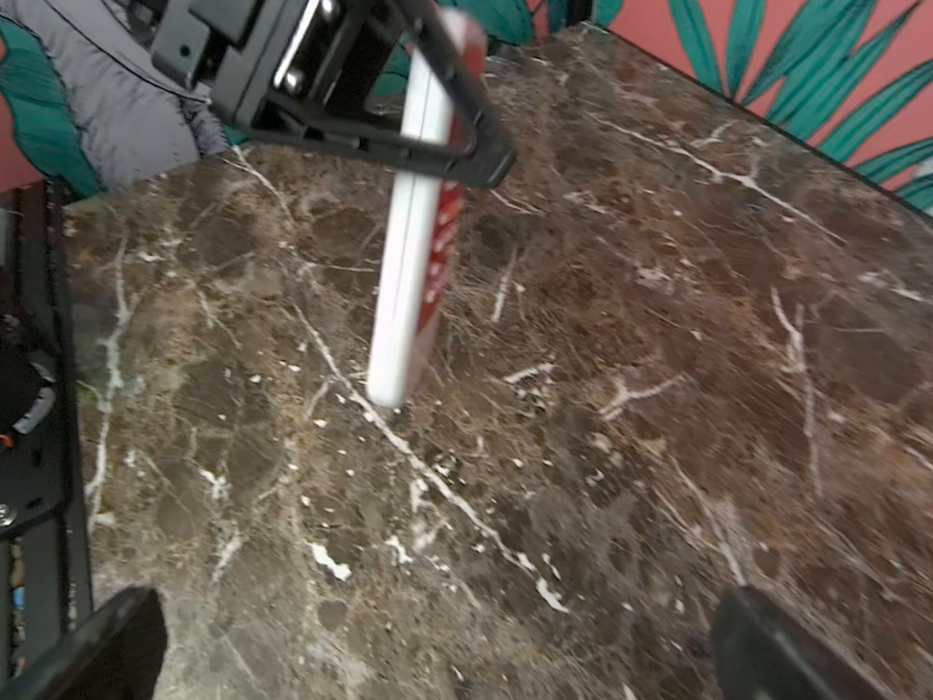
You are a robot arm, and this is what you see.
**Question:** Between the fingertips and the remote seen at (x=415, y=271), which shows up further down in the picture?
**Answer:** In the picture, the fingertips appear further down.

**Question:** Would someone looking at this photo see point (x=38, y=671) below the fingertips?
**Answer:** Yes.

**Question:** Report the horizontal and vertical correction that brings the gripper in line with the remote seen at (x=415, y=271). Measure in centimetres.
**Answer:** 0 centimetres to the left, 1 centimetre up.

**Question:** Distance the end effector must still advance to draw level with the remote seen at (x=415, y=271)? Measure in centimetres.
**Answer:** 12 centimetres.

